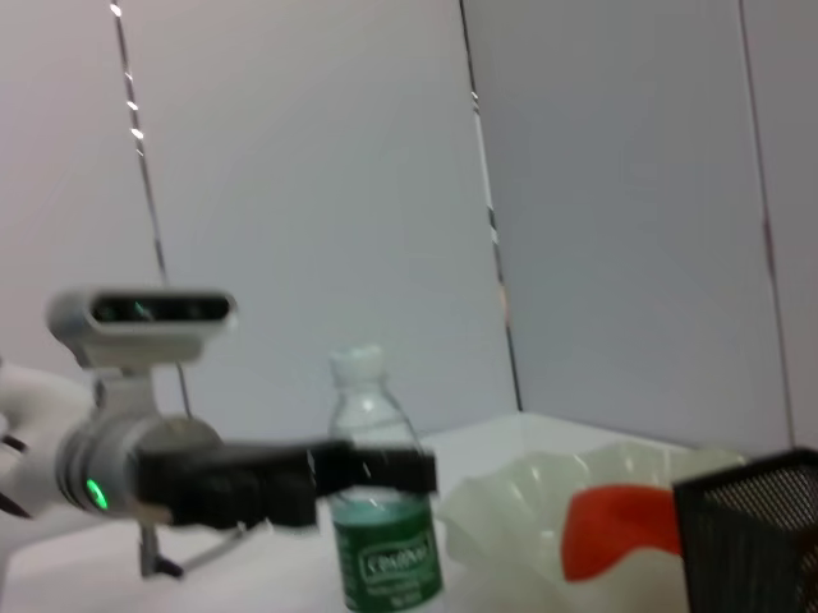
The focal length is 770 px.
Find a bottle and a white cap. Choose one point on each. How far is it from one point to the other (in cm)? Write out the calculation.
Bottle: pixel (385, 529), depth ≈ 43.0 cm
White cap: pixel (355, 364), depth ≈ 43.6 cm
Gap in the image plane ≈ 9.2 cm
Depth gap = 43.6 - 43.0 = 0.6 cm
Straight-line distance = sqrt(gap in the image plane^2 + depth gap^2) = sqrt(9.2^2 + 0.6^2) = 9.2 cm
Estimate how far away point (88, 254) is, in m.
0.83
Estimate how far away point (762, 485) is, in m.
0.35
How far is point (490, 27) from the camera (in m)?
0.94
